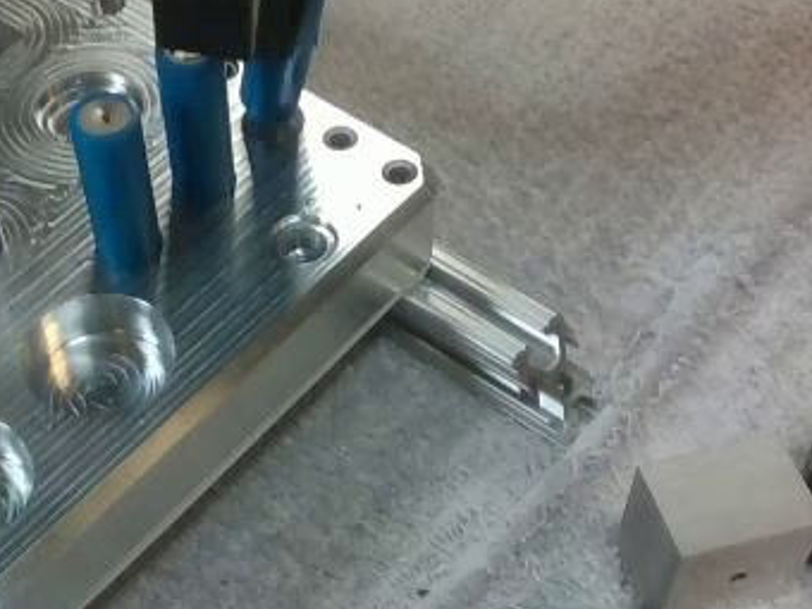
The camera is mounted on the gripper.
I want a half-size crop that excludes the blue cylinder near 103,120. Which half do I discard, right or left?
left

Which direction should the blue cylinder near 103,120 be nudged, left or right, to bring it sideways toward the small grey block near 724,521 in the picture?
right

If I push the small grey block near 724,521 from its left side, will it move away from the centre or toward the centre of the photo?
away from the centre

